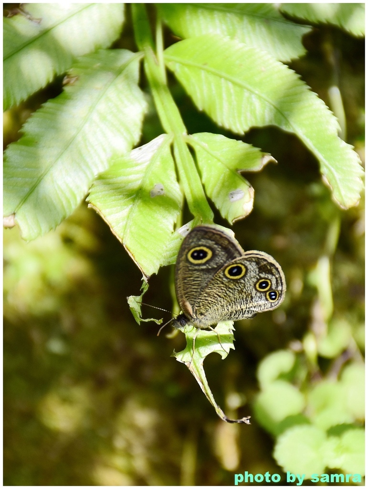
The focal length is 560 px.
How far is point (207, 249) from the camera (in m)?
0.110
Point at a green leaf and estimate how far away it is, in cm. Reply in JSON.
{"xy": [264, 103], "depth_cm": 12.4}
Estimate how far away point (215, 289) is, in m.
0.118
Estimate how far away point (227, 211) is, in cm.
11.6
